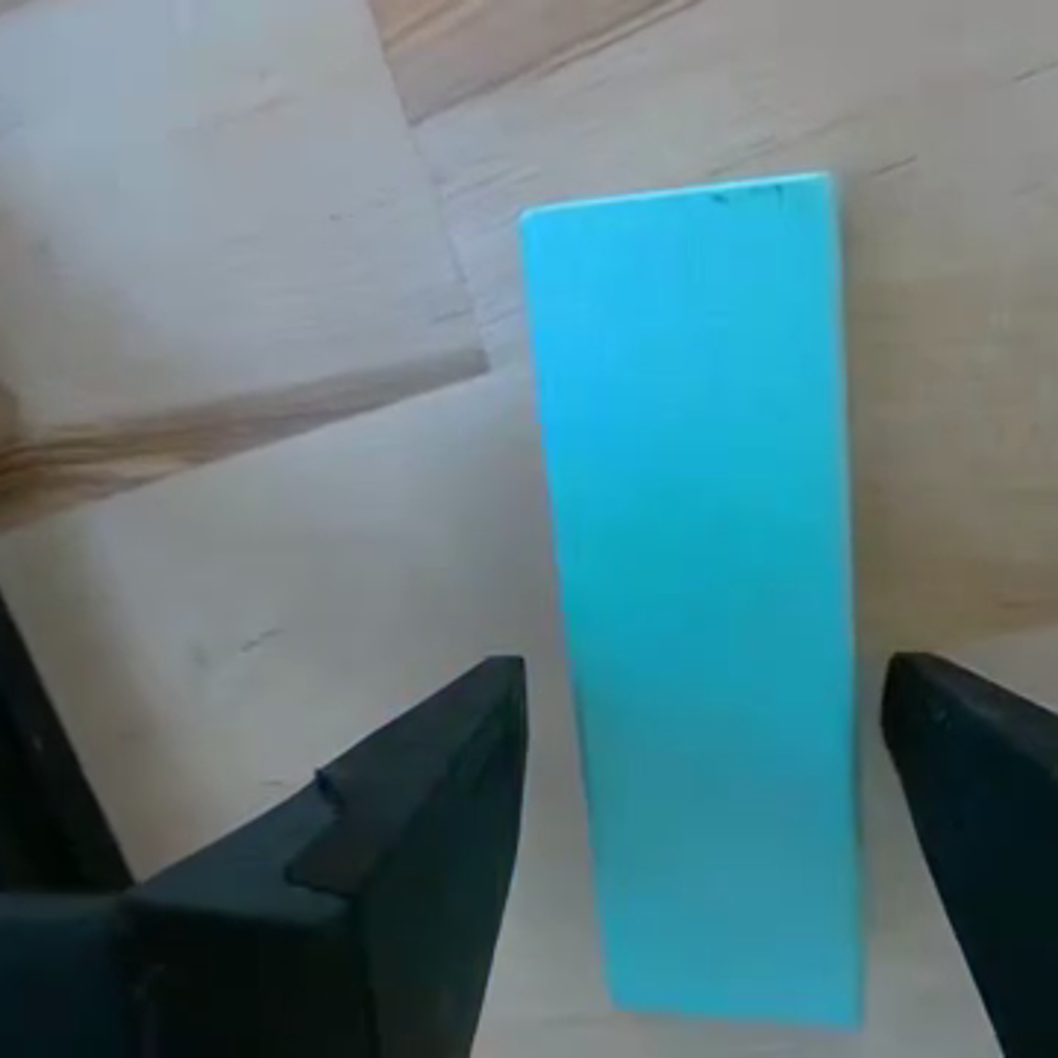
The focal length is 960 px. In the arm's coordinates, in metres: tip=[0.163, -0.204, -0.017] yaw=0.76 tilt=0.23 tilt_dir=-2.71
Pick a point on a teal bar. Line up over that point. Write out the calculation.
Teal bar: pixel (689, 559)
Going straight down, the gripper lands at: (728, 702)
Offset right in the picture ≈ -0.002 m
Offset up in the picture ≈ 0.021 m
Picture right, in the arm's axes = (cos(yaw), sin(yaw)) = (cos(0.76), sin(0.76)) = (0.725, 0.689)
Picture up, in the arm's axes = (-sin(yaw), cos(yaw)) = (-0.689, 0.725)
Move = offset right × picture right + offset up × picture up = -0.002 × (0.725, 0.689) + 0.021 × (-0.689, 0.725) = (-0.016, 0.014) m
Goal = tip + move = (0.163, -0.204) + (-0.016, 0.014) = (0.147, -0.190) m
Length of the move = √((-0.016)² + 0.014²) = 0.021 m
Lined up to begin with (within 0.02 m)? 0.021 ≥ 0.02, so no
